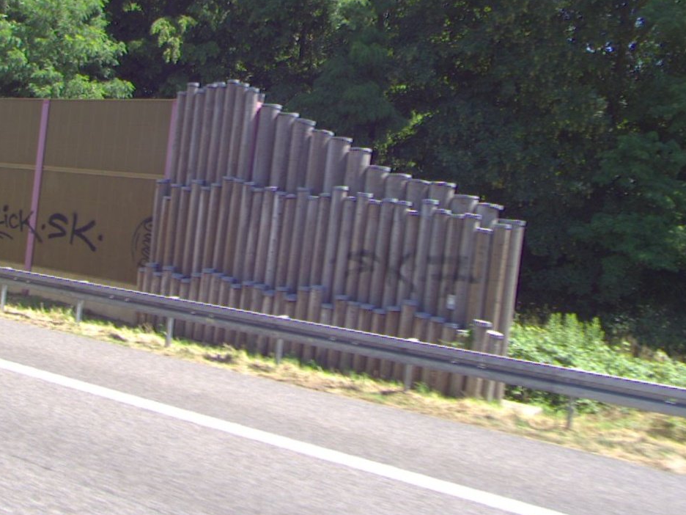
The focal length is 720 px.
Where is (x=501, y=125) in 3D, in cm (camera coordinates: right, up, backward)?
(488, 398, -2366)

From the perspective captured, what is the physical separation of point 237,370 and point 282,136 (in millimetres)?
5789

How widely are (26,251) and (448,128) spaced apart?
13.5 m

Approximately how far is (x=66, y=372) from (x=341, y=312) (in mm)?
5900

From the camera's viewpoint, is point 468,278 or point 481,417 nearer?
point 481,417

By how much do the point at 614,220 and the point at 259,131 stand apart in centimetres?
1279

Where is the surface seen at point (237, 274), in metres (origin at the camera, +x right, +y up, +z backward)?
(-2.05, -0.30, -13.90)

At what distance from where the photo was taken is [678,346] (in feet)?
74.0

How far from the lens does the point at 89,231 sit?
16.0m

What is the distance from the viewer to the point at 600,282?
23421 mm

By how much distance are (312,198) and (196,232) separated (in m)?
2.67

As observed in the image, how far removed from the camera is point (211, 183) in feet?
47.8

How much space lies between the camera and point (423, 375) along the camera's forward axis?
39.7 ft

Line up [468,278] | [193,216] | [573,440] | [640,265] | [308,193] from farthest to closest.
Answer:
1. [640,265]
2. [193,216]
3. [308,193]
4. [468,278]
5. [573,440]

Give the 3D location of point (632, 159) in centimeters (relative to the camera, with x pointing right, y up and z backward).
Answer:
(851, 280, -2296)

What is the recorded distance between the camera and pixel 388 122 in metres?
24.5

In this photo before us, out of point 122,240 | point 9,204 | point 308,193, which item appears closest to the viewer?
point 308,193

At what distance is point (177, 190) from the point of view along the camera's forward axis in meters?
14.5

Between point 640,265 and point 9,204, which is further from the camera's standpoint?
point 640,265

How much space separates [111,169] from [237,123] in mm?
3531

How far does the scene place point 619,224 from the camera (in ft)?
74.4

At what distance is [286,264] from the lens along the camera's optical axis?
44.4ft

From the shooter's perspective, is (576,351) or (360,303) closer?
(360,303)
